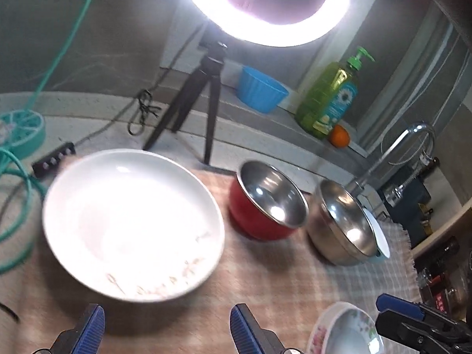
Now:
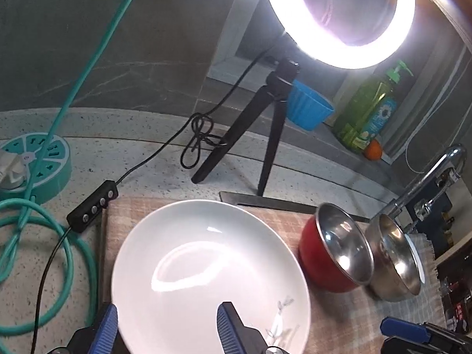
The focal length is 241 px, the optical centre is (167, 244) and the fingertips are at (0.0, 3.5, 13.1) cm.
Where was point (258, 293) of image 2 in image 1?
[175, 225]
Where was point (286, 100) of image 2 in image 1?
[221, 78]
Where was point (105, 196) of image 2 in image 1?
[63, 152]
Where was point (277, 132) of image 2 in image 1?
[214, 106]
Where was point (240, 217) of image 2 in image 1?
[164, 165]
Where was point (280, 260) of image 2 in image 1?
[199, 201]
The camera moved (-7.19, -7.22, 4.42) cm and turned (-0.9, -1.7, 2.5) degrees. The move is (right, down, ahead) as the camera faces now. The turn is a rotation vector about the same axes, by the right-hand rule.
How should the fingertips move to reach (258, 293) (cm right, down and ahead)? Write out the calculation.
Same point in image 1: (175, 225)
Lens distortion: too large to triangulate
Estimated depth ~ 22.5 cm
Right of the camera ~ 9.1 cm
Down from the camera ~ 4.9 cm
From the fingertips = (right, down, depth) - fingertips = (9.1, 4.9, 22.5) - (0.0, 3.5, 13.1) = (9.1, 1.4, 9.4) cm
Between the fingers? no
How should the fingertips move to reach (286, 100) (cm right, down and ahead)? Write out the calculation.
Same point in image 1: (221, 78)
Lens distortion: too large to triangulate
Estimated depth ~ 22.1 cm
Right of the camera ~ 14.0 cm
Down from the camera ~ -17.0 cm
From the fingertips = (right, down, depth) - fingertips = (14.0, -17.0, 22.1) - (0.0, 3.5, 13.1) = (14.0, -20.5, 9.0) cm
Between the fingers? no
